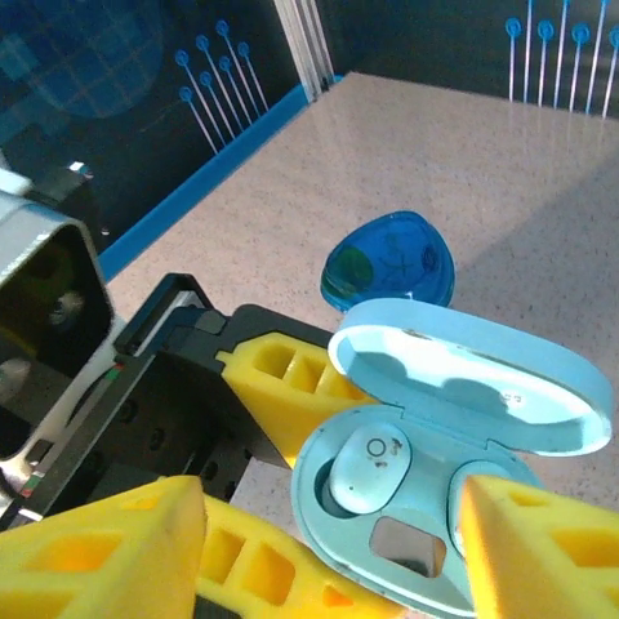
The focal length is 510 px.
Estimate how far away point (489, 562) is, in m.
0.08
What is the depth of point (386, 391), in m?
0.12
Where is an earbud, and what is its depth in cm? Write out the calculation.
Pixel: (372, 463)
Endpoints: (345, 510), (393, 426)
Size in the image = sqrt((393 - 345)^2 + (510 - 426)^2) = 97 px
True size: about 2.1 cm
Depth = focal length * true size / size in the image = 510 * 2.1 / 97 = 11.0 cm
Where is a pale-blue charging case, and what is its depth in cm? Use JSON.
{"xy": [475, 390], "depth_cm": 11.8}
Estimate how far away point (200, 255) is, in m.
0.59
